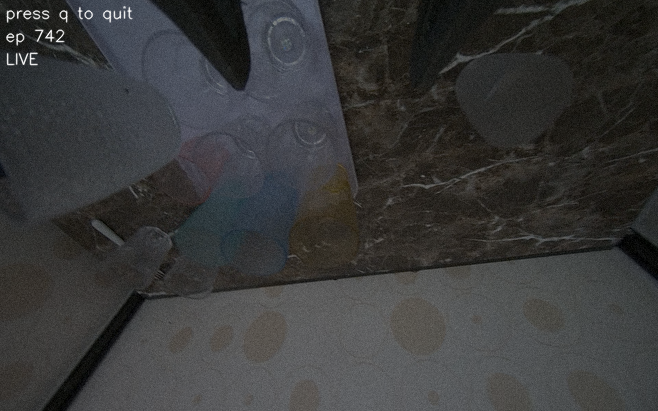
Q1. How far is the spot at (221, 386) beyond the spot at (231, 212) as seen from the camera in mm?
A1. around 126 mm

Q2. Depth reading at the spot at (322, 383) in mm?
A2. around 432 mm

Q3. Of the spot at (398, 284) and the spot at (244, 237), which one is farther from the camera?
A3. the spot at (398, 284)

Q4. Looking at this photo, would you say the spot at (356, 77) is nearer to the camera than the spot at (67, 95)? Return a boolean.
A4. false

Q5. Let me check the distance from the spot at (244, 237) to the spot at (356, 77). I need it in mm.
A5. around 250 mm

